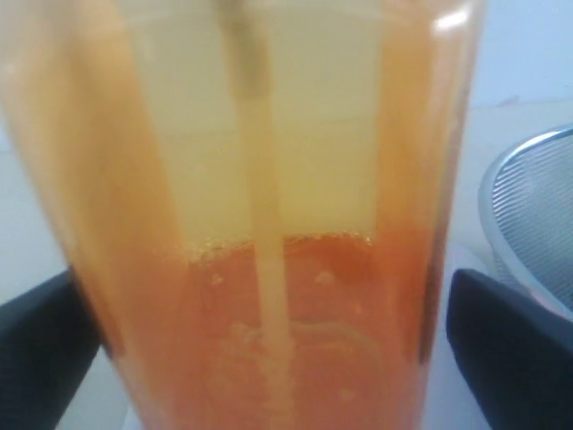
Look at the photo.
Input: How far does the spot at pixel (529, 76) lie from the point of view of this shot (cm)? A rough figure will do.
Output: 46 cm
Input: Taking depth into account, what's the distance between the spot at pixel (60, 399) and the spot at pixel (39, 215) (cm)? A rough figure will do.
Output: 34 cm
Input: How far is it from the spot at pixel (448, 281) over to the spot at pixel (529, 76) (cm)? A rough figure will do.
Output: 29 cm
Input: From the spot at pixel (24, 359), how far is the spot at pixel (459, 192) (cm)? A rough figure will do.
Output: 33 cm
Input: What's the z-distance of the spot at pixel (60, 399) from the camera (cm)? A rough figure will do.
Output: 10 cm
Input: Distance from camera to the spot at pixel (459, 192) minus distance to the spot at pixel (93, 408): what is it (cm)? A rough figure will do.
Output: 13 cm
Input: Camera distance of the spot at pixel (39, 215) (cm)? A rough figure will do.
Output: 40 cm
